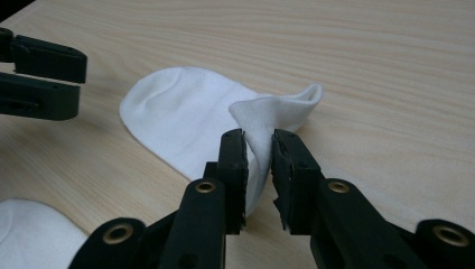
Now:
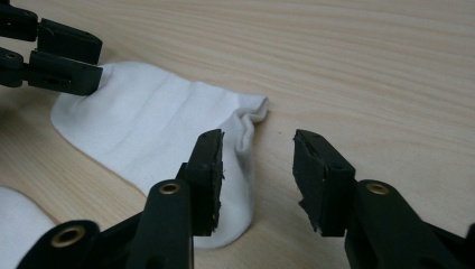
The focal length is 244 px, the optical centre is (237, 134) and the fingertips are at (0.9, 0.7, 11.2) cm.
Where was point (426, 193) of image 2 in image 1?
[444, 201]
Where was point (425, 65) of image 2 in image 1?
[432, 82]
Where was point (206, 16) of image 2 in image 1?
[222, 37]
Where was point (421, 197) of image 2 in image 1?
[440, 205]
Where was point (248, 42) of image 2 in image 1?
[264, 61]
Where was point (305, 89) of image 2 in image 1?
[322, 105]
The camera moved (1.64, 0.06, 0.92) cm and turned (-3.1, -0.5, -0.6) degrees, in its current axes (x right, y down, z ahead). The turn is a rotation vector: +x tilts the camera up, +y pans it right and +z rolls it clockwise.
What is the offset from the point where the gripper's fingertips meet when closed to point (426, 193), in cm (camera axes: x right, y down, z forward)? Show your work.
Same point in image 1: (444, 201)
Lens distortion: small
Without the rotation = (444, 201) rotated by (3.1, 0.5, 0.6) degrees = (444, 190)
Disparity in x = 444 - 426 = 18 px
Pixels from centre = 444 - 237 = 207 px
Depth = (focal length · move right - pixels from centre · move ahead) / disparity = (244 · 1.64 - 207 · 0.92) / 18 = (400.16 - 190.44) / 18 = 209.72 / 18 = 11.7 cm
Right of the camera ≈ 9.2 cm
Down from the camera ≈ 2.9 cm
From the fingertips = (right, down, depth) - fingertips = (9.2, 2.9, 11.7) - (0.9, 0.7, 11.2) = (8.3, 2.2, 0.5) cm
Would closing now pinch that exact spot? no
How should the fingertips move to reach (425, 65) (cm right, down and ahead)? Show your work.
Same point in image 1: (432, 82)
Lens distortion: small
Without the rotation = (432, 82) rotated by (3.1, 0.5, 0.6) degrees = (439, 70)
Disparity in x = 439 - 425 = 14 px
Pixels from centre = 439 - 237 = 202 px
Depth = (focal length · move right - pixels from centre · move ahead) / disparity = (244 · 1.64 - 202 · 0.92) / 14 = (400.16 - 185.84) / 14 = 214.32 / 14 = 15.3 cm
Right of the camera = (x - centre x) · depth / focal length = (425 - 237) · 15.3 / 244 = 11.8 cm
Down from the camera = (y - centre y) · depth / focal length = (65 - 134) · 15.3 / 244 = -4.3 cm
From the fingertips = (right, down, depth) - fingertips = (11.8, -4.3, 15.3) - (0.9, 0.7, 11.2) = (10.9, -5.0, 4.1) cm
Would closing now pinch that exact spot? no
